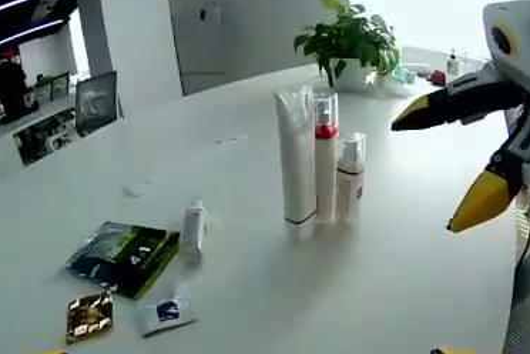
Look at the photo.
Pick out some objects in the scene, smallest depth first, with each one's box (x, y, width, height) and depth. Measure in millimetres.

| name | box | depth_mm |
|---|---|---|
| white squeeze tube | [275, 88, 41, 153] | 274 |
| gold foil packet | [66, 291, 47, 53] | 292 |
| small white packet | [138, 297, 59, 41] | 292 |
| white squeeze tube | [312, 91, 27, 132] | 312 |
| black green packet | [66, 221, 114, 79] | 363 |
| small white tube | [180, 200, 27, 64] | 368 |
| gray mesh chair | [76, 71, 44, 66] | 1850 |

